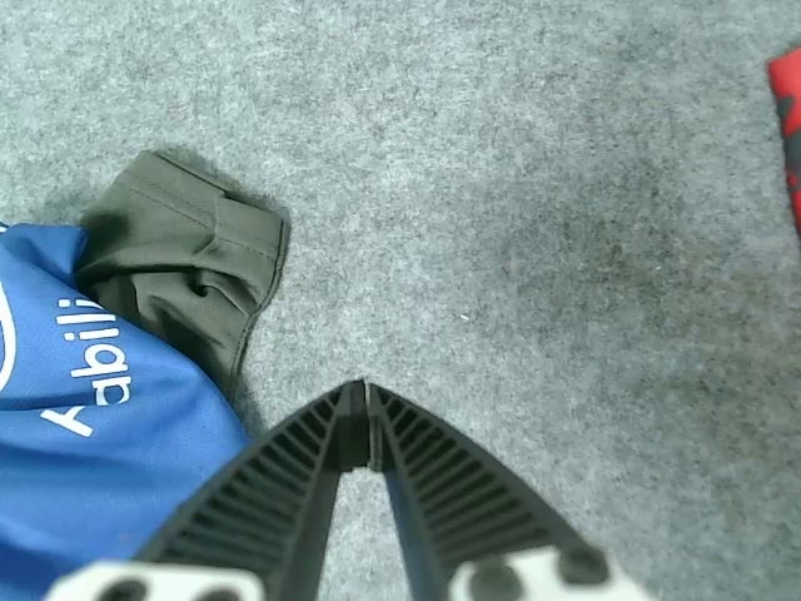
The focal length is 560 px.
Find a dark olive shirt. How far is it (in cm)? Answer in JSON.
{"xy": [189, 268], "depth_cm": 22.1}
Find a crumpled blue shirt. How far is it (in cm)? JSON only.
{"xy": [102, 427], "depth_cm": 20.1}
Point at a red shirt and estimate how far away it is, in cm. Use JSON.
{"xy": [787, 113], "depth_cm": 20.4}
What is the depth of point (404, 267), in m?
0.226
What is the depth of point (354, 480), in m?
0.224
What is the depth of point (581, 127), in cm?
22.0
